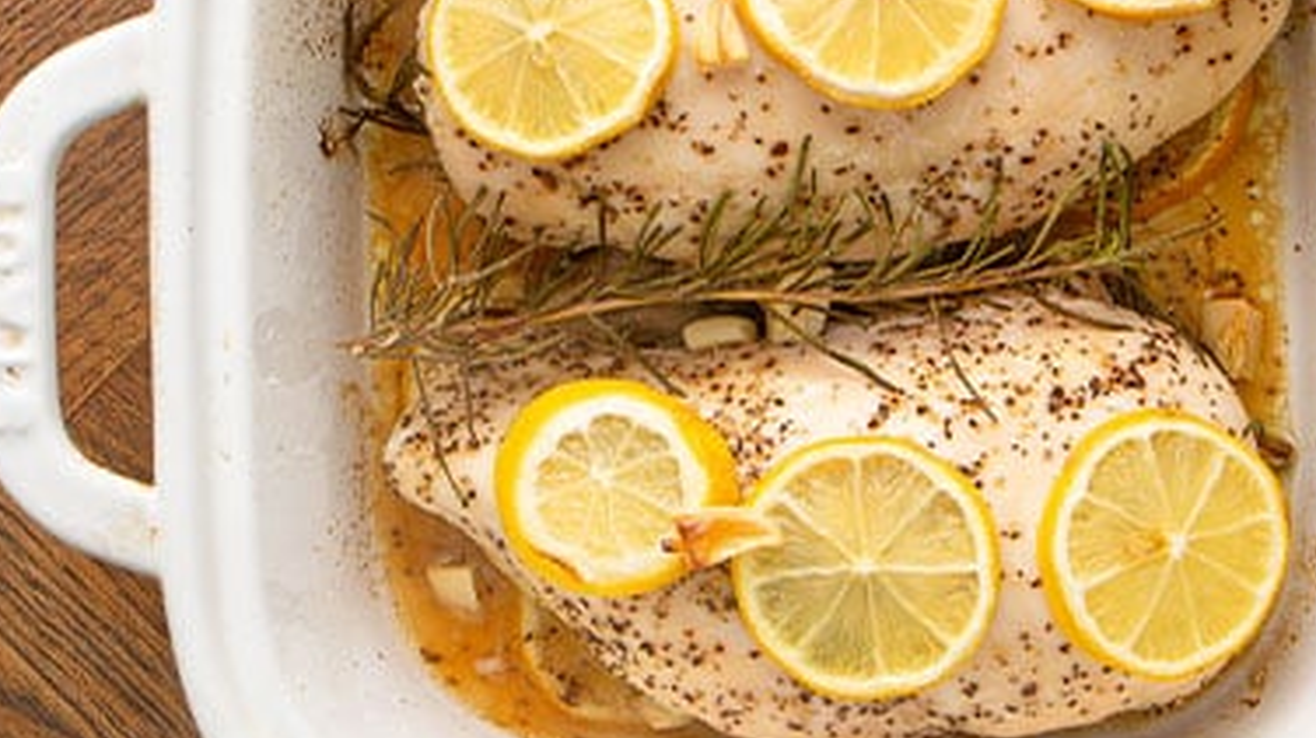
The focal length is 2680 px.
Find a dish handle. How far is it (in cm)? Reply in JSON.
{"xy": [33, 302], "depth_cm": 48.3}
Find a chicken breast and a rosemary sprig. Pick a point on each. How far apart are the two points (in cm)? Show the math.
Chicken breast: pixel (810, 393), depth ≈ 53.3 cm
Rosemary sprig: pixel (733, 267), depth ≈ 52.8 cm
Difference across the image ≈ 2.9 cm
Depth difference = 53.3 - 52.8 = 0.5 cm
Distance = sqrt(difference across the image^2 + depth difference^2) = sqrt(2.9^2 + 0.5^2) = 2.9 cm
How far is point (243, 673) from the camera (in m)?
0.502
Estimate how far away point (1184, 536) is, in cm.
51.5
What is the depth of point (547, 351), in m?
0.547
